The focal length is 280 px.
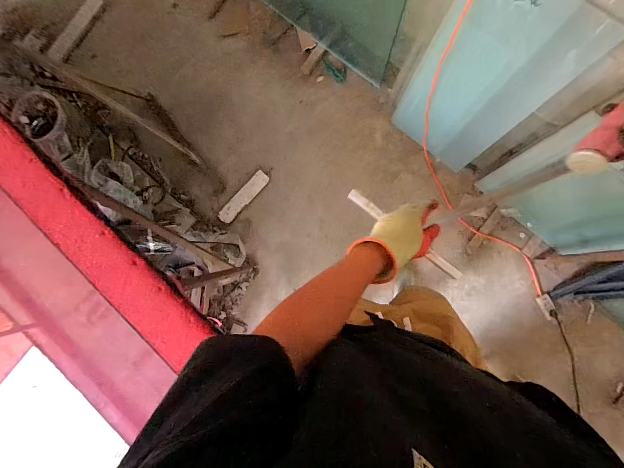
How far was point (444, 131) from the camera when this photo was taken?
4.447 feet

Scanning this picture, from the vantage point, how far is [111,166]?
50.76 inches

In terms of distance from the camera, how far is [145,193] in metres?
1.326

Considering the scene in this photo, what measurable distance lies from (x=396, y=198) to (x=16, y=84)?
7.337 ft

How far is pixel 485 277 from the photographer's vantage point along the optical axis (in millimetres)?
1418

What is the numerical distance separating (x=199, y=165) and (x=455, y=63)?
4.318ft

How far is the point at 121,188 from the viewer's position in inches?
48.67

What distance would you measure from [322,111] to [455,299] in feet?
4.086

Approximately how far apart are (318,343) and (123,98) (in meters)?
1.744

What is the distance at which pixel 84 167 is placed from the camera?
4.200 feet

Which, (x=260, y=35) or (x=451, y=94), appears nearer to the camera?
(x=451, y=94)

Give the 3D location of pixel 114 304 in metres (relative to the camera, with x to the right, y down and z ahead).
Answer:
(-0.491, 0.176, 0.696)

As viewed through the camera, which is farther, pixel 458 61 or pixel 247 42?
pixel 247 42

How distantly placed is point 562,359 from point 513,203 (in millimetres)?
798

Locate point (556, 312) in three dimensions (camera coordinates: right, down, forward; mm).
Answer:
(1179, 379, 1345)

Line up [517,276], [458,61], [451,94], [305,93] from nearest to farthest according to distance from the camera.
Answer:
[458,61] → [451,94] → [517,276] → [305,93]

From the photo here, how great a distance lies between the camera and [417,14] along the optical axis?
3.880 ft

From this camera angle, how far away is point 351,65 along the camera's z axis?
1574 mm

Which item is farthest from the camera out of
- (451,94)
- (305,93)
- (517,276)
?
(305,93)

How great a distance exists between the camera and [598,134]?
0.849ft

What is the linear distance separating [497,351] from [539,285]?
0.387 m

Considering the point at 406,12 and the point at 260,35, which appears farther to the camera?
the point at 260,35

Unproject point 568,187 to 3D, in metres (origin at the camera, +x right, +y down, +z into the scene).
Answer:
(1.427, -0.259, 1.553)
